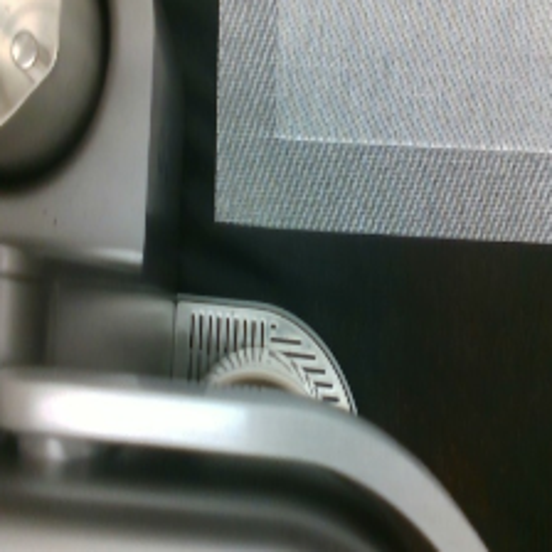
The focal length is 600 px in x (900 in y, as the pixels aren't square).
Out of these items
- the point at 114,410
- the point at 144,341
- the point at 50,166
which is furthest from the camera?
the point at 144,341

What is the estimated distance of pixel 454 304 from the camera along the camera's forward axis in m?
0.422

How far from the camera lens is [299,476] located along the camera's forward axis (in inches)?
5.21

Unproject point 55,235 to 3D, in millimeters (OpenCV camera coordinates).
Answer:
(-105, -13, 278)

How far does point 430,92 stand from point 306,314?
0.135 meters

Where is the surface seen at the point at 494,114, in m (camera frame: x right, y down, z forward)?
(0.147, -0.076, 0.428)

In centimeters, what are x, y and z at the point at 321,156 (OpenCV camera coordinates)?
(2.6, -5.6, 42.2)

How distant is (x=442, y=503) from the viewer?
129 millimetres

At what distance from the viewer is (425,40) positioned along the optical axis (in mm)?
427

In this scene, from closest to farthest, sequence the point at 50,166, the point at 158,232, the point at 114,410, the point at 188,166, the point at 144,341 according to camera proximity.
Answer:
the point at 114,410, the point at 50,166, the point at 158,232, the point at 144,341, the point at 188,166

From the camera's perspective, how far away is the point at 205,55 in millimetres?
420

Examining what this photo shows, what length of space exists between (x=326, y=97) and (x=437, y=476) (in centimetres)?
19.1

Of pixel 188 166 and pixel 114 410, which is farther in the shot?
pixel 188 166

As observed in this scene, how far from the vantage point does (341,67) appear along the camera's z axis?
0.425 meters

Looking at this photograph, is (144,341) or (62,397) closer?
(62,397)

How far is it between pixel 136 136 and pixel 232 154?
0.141 meters

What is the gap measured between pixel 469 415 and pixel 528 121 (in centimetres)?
14.3

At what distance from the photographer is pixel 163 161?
328mm

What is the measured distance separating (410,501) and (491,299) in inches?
12.48

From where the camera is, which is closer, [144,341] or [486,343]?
[144,341]

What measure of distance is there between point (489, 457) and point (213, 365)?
7.64 inches

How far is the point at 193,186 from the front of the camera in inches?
16.32

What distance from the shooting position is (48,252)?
0.280 m
